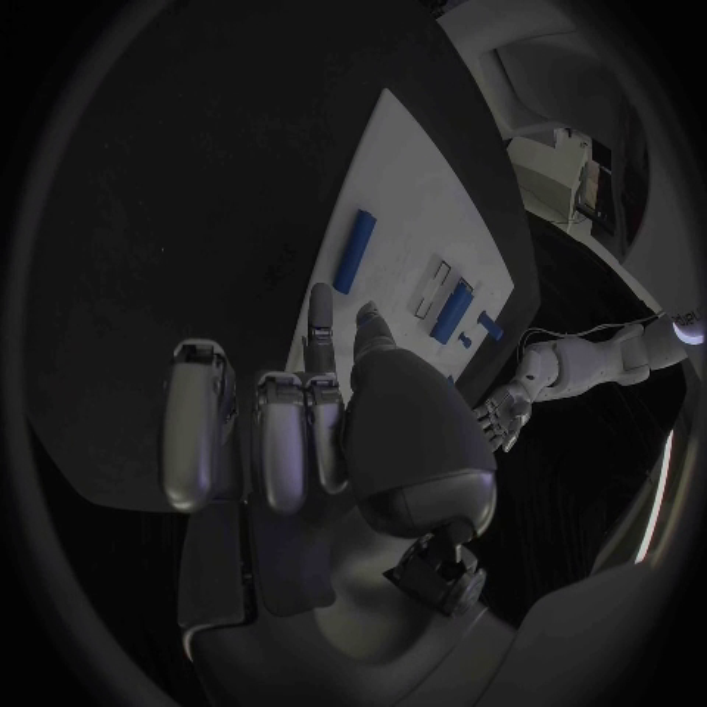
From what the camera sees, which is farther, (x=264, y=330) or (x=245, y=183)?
(x=264, y=330)

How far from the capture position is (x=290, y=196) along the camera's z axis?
110 mm

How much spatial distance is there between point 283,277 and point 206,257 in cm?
5.6

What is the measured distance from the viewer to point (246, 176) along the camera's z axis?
3.63 inches

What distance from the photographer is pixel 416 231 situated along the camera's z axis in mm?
160

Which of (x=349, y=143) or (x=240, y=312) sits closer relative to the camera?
(x=349, y=143)

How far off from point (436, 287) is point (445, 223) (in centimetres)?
5.5

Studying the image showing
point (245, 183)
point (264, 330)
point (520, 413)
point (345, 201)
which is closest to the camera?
point (245, 183)

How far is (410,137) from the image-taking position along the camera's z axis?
112 mm

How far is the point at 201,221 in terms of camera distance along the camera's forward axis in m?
0.092

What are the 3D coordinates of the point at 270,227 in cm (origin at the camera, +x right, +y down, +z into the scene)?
(-5.2, -6.6, 11.5)

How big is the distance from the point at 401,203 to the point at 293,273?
0.097 metres

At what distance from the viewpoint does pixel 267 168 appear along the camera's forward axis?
9.5cm

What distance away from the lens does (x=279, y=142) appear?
0.089m

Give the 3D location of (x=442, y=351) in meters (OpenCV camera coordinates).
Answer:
(0.147, -0.002, 0.291)

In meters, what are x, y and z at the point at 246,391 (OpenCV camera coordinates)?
(-0.100, 0.030, 0.178)

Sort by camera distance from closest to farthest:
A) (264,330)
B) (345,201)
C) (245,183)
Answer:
(245,183), (345,201), (264,330)

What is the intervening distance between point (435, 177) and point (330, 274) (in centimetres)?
11.6

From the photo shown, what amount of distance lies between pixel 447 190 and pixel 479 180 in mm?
56

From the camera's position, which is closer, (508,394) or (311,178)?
(311,178)

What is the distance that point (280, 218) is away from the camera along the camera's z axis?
4.54 inches

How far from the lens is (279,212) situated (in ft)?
0.370

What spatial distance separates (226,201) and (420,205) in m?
0.150
